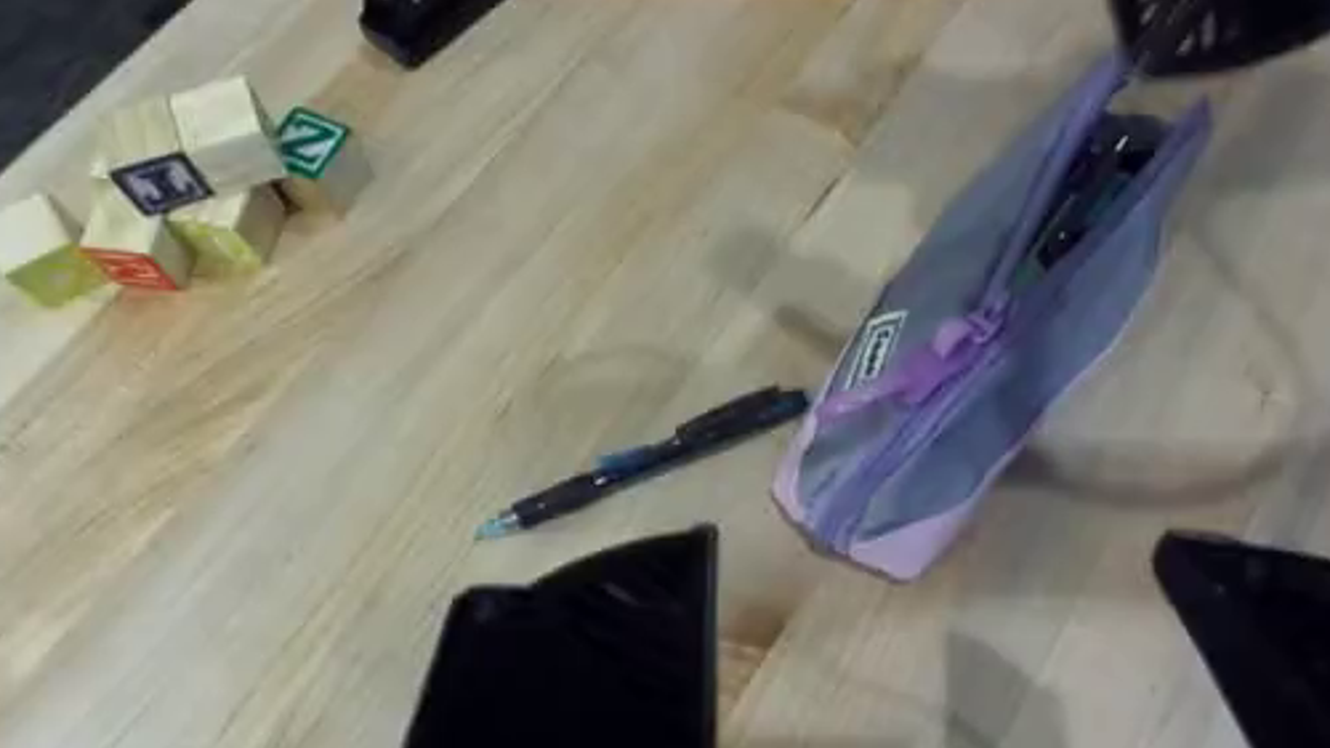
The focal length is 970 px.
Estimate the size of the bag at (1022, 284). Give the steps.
Actual size ≈ 21.0 cm
Edge pixels: (821, 547), (1150, 118)
Apparent size = √((1150 - 821)² + (547 - 118)²) = 541 px
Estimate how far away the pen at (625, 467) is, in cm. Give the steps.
Actual size ≈ 14.4 cm
Edge pixels: (476, 530), (802, 393)
Apparent size = √((802 - 476)² + (530 - 393)²) = 354 px
Distance from the camera = focal length · actual size / apparent size = 970 · 14.4 / 354 = 39.5 cm
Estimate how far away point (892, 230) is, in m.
0.440
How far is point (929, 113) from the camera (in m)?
0.462
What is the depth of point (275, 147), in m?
0.392
